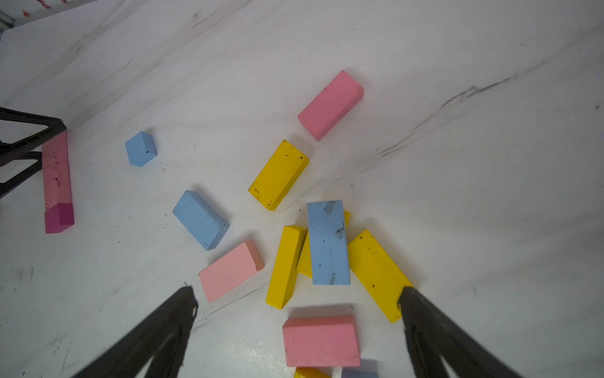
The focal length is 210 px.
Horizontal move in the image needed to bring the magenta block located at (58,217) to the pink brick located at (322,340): right.
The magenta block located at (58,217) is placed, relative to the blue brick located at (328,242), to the left in this shot.
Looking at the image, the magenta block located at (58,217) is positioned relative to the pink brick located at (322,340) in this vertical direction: up.
